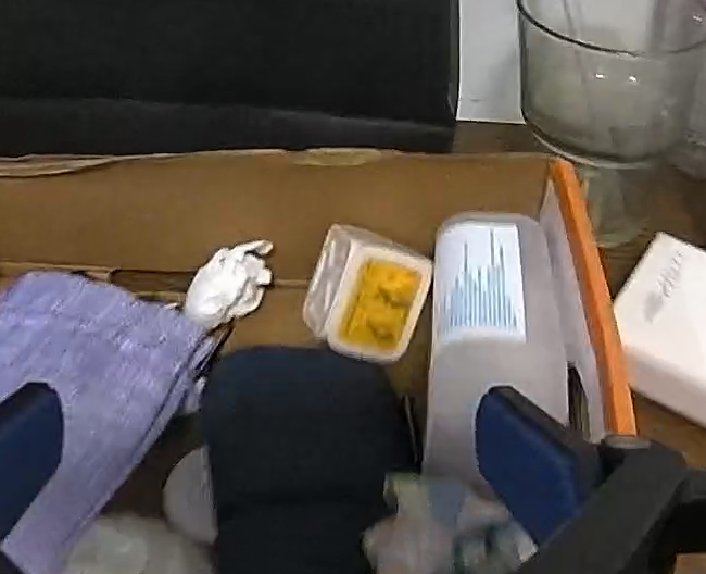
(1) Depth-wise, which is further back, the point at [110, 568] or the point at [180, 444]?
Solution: point at [180, 444]
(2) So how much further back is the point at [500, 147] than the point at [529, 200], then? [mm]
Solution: 117
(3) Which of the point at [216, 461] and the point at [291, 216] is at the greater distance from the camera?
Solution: point at [291, 216]
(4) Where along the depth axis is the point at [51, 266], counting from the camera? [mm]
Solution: 348
